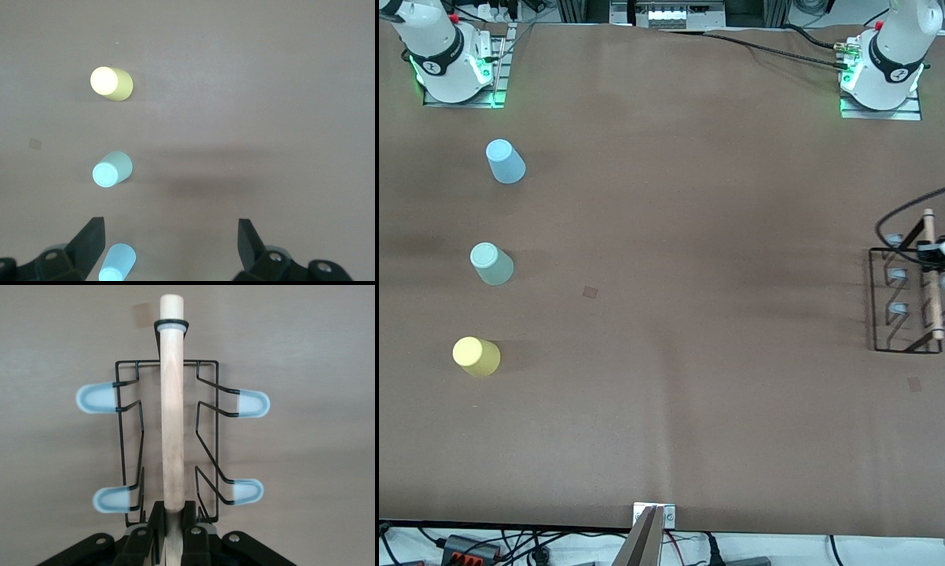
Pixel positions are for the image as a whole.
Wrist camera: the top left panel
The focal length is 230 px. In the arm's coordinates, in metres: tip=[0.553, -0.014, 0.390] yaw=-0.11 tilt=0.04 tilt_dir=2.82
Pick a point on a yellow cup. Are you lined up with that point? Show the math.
Yellow cup: pixel (112, 83)
Going straight down, the gripper lands at: (189, 148)
Error right in the image ≈ -0.148 m
Error up in the image ≈ 0.143 m
Image right, in the arm's axes = (cos(yaw), sin(yaw)) = (cos(-0.11), sin(-0.11)) = (0.994, -0.110)
Image up, in the arm's axes = (-sin(yaw), cos(yaw)) = (0.110, 0.994)
Move = error right × image right + error up × image up = -0.148 × (0.994, -0.110) + 0.143 × (0.110, 0.994) = (-0.131, 0.158) m
Target = tip + move = (0.553, -0.014) + (-0.131, 0.158) = (0.422, 0.144) m
Length of the move = √((-0.131)² + 0.158²) = 0.205 m
Lined up (within 0.02 m)? 0.205 ≥ 0.02, so no
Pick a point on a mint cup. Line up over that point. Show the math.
Mint cup: pixel (112, 169)
Going straight down, the gripper lands at: (189, 148)
Error right in the image ≈ -0.162 m
Error up in the image ≈ -0.031 m
Image right, in the arm's axes = (cos(yaw), sin(yaw)) = (cos(-0.11), sin(-0.11)) = (0.994, -0.110)
Image up, in the arm's axes = (-sin(yaw), cos(yaw)) = (0.110, 0.994)
Move = error right × image right + error up × image up = -0.162 × (0.994, -0.110) + (-0.031) × (0.110, 0.994) = (-0.164, -0.013) m
Target = tip + move = (0.553, -0.014) + (-0.164, -0.013) = (0.389, -0.027) m
Length of the move = √((-0.164)² + (-0.013)²) = 0.165 m
Already lined up (within 0.02 m)? 0.165 ≥ 0.02, so no
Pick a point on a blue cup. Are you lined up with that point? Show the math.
Blue cup: pixel (117, 264)
Going straight down, the gripper lands at: (189, 148)
Error right in the image ≈ -0.160 m
Error up in the image ≈ -0.249 m
Image right, in the arm's axes = (cos(yaw), sin(yaw)) = (cos(-0.11), sin(-0.11)) = (0.994, -0.110)
Image up, in the arm's axes = (-sin(yaw), cos(yaw)) = (0.110, 0.994)
Move = error right × image right + error up × image up = -0.160 × (0.994, -0.110) + (-0.249) × (0.110, 0.994) = (-0.186, -0.230) m
Target = tip + move = (0.553, -0.014) + (-0.186, -0.230) = (0.367, -0.244) m
Length of the move = √((-0.186)² + (-0.230)²) = 0.296 m
Lined up (within 0.02 m)? 0.296 ≥ 0.02, so no
